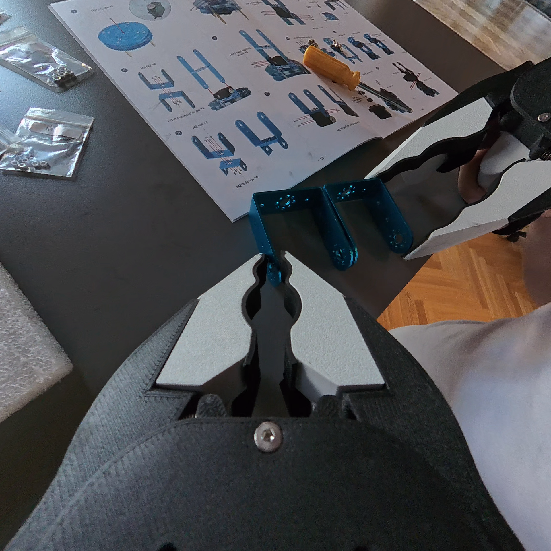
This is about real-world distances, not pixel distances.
Determine the distance from the spot at pixel (129, 191) to the spot at pixel (186, 414).
=> roughly 6.4 in
So how far away from us is the spot at pixel (11, 401) in this picture?
=> roughly 3.9 in
Which is nearer to the camera, would you say: the spot at pixel (186, 414) or the spot at pixel (86, 249)?
=> the spot at pixel (186, 414)
How much is the distance from the spot at pixel (541, 530) to the spot at pixel (11, 401)?
=> roughly 10.2 in
Distance of the spot at pixel (129, 191) from the lens?
=> roughly 6.5 in
Roughly how far is the spot at pixel (81, 48) from the spot at pixel (86, 249) in the actual scene?
=> roughly 8.0 in
Could you estimate how far the spot at pixel (248, 353) is from the camera?
=> roughly 2.9 in
Work out how far the spot at pixel (541, 530) is from the camera's viewpoint.
=> roughly 4.6 in
